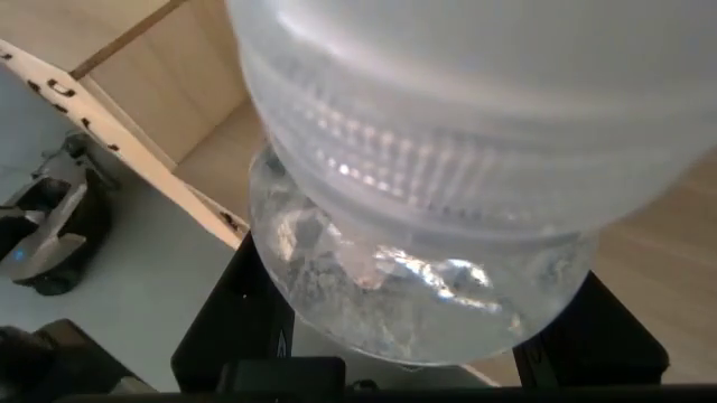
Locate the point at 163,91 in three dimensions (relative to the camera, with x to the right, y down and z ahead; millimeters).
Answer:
(-402, -222, 743)

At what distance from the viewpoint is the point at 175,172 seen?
2.659 feet

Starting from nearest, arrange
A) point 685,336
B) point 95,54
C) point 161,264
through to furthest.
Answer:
point 685,336 < point 95,54 < point 161,264

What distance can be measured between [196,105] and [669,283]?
0.89 metres

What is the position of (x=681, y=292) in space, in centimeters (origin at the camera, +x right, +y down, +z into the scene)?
(40.4, 11.8, 45.3)

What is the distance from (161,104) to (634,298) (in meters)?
0.88

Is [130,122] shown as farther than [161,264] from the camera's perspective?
No

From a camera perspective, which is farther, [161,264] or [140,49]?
[161,264]

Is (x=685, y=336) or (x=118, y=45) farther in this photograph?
(x=118, y=45)

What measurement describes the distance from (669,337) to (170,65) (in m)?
0.92

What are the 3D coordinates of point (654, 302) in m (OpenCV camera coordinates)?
(0.370, 0.130, 0.453)

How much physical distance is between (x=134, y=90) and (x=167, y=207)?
1.08m

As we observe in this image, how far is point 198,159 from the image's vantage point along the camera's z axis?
814 millimetres

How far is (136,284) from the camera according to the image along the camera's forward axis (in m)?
1.50

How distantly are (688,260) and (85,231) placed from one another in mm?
1999

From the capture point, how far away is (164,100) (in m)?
0.75

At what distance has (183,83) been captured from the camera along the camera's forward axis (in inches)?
30.25

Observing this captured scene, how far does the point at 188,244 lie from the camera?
5.021 ft

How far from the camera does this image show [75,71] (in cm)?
61.6

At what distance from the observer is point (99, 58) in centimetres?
63.7

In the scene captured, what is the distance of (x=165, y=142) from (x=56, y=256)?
1.09m

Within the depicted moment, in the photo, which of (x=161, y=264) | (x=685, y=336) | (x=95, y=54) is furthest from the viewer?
(x=161, y=264)

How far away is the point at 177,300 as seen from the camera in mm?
1412
